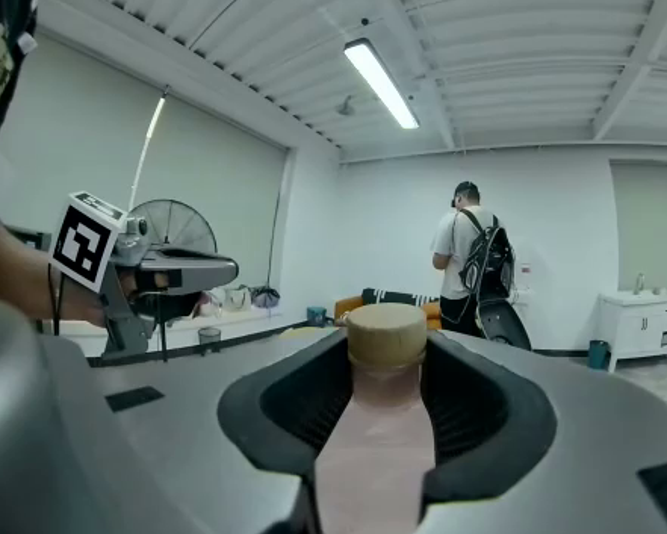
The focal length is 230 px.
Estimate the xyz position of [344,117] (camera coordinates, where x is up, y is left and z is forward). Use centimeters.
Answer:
(193.7, -6.7, 263.7)

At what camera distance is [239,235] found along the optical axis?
2.96 metres

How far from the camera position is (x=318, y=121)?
112.35 inches

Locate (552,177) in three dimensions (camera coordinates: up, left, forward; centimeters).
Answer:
(101.8, -268.4, 190.1)

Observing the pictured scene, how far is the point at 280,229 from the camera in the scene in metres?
3.26

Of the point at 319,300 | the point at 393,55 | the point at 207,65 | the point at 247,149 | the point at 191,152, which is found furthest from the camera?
the point at 319,300

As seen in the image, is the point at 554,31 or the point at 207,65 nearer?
the point at 554,31

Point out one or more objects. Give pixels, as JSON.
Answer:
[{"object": "container", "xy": [384, 445]}]

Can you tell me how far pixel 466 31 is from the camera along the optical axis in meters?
0.97

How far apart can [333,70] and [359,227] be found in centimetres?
232.2

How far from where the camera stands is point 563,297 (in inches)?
76.21

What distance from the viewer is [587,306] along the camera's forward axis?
1.75 metres

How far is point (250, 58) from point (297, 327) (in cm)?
344.9

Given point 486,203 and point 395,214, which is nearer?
point 486,203

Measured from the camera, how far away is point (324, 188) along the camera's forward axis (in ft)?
11.92

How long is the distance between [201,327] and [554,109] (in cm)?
456.8

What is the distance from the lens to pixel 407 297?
3147 mm

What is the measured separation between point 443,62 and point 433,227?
207.0cm
